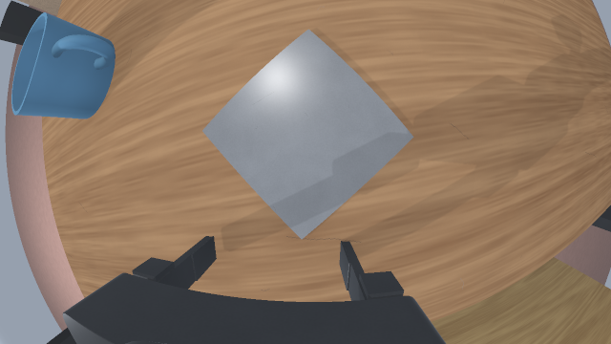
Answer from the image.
(1) Say whether the tile at pixel [306, 133] is left of the gripper.
Solution: no
(2) Is the mug at pixel [79, 76] leftward or rightward of the gripper?
Solution: left
(3) If I want the jaws centered on the tile at pixel [306, 133] vertically in the wrist view, how far up or down do I go, in centimetres? Roughly is fine.
Solution: 7 centimetres up
(4) Is the tool tip left of the spot at [63, 201]?
Solution: no
